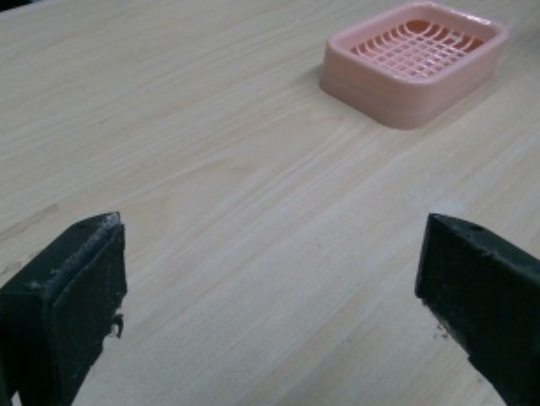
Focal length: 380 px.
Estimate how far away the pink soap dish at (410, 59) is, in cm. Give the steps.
Actual size ≈ 10.9 cm
Edge pixels: (332, 38), (476, 86)
Apparent size = √((476 − 332)² + (86 − 38)²) = 152 px
Distance from the camera = focal length × actual size / apparent size = 380 × 10.9 / 152 = 27.2 cm
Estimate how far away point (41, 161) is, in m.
0.244
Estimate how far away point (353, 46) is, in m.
0.286
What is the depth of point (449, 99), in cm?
26.0
